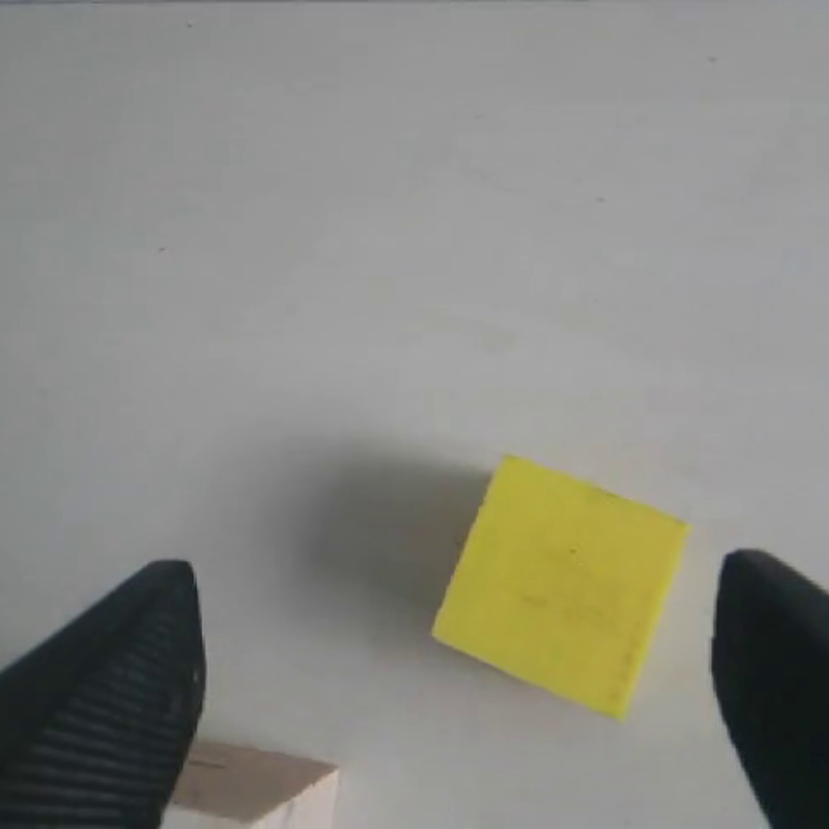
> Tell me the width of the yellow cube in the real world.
It measures about 0.059 m.
